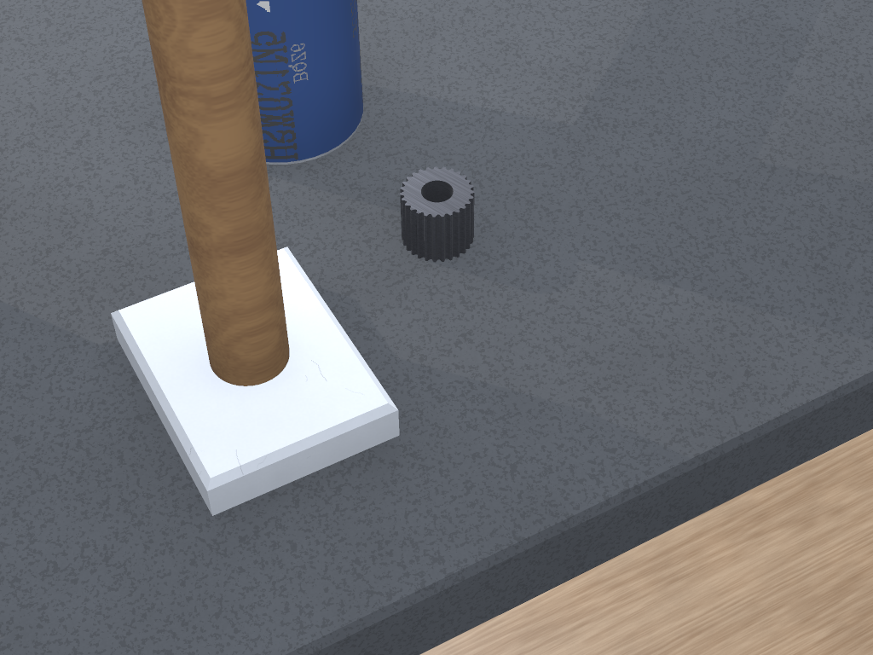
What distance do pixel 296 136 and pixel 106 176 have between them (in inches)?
2.55

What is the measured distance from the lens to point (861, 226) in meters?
0.47

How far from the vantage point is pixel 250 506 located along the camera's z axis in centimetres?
39.6

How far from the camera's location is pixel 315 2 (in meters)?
0.44

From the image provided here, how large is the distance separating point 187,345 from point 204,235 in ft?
0.19

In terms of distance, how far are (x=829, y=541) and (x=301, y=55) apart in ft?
2.79

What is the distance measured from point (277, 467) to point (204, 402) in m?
0.03

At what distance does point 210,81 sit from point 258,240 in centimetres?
5.3

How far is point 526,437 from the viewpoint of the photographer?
1.346 ft

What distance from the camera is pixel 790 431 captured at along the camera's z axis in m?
0.42

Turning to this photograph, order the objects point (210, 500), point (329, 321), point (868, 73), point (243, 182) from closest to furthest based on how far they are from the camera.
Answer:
1. point (243, 182)
2. point (210, 500)
3. point (329, 321)
4. point (868, 73)

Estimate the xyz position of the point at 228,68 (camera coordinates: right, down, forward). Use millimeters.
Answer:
(-46, -57, 327)

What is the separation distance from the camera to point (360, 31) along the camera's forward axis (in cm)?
53.5

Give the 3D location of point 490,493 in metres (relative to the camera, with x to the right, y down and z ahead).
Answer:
(0.014, 0.044, 0.398)

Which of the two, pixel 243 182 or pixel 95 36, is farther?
pixel 95 36

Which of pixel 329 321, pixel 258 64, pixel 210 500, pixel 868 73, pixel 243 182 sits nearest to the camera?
pixel 243 182

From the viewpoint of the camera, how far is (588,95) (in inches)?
20.05

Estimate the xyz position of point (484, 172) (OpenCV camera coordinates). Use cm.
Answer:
(1.6, -5.0, 48.3)

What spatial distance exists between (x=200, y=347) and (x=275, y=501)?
0.05 m

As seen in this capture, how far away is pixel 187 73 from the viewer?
1.068ft

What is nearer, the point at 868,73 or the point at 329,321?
the point at 329,321

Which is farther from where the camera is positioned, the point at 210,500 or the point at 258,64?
the point at 258,64

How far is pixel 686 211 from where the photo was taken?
1.543ft
